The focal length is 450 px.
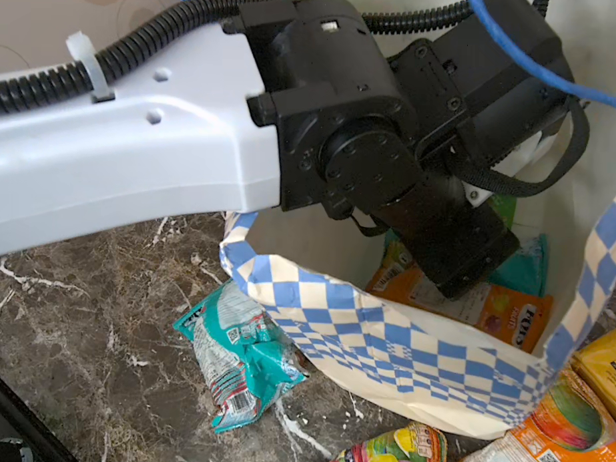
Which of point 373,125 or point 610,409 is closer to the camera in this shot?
point 373,125

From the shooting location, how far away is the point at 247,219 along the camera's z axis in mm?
207

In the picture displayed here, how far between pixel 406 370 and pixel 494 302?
17.4 cm

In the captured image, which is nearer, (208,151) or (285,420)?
(208,151)

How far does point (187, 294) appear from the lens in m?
0.518

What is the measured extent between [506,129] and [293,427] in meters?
0.316

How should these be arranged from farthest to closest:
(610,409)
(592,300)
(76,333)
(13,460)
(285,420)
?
1. (76,333)
2. (13,460)
3. (285,420)
4. (610,409)
5. (592,300)

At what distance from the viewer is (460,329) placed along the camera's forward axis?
18.2 centimetres

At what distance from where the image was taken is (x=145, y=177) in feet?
0.574

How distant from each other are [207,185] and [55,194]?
0.054 meters

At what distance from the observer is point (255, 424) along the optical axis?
0.434 meters

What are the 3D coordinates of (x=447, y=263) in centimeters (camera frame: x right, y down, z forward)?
(10.5, 2.3, 33.1)

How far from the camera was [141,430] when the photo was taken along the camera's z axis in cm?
46.8

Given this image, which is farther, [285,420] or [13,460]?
[13,460]

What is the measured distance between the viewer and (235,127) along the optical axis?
169mm

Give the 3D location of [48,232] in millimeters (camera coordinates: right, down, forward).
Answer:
(-100, 1, 179)

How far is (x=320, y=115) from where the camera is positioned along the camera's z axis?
0.568 ft

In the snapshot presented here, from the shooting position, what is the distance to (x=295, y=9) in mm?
204

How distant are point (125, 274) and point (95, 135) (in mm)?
429

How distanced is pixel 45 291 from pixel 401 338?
1.772ft

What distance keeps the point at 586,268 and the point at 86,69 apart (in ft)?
0.721

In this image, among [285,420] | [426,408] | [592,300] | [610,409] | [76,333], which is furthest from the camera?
[76,333]

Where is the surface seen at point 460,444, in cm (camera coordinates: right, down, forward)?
(13.0, 16.8, 36.6)
